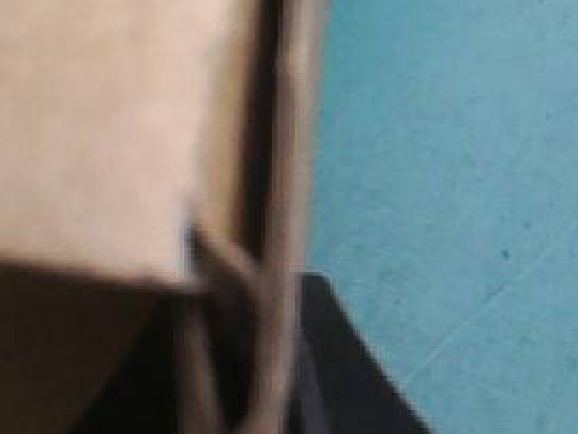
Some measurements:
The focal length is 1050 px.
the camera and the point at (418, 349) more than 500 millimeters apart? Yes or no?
no

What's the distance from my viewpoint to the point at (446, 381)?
Roughly 246 millimeters.

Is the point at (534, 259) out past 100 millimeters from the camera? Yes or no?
yes

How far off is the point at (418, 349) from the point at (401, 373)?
Best guess: 7 millimeters.

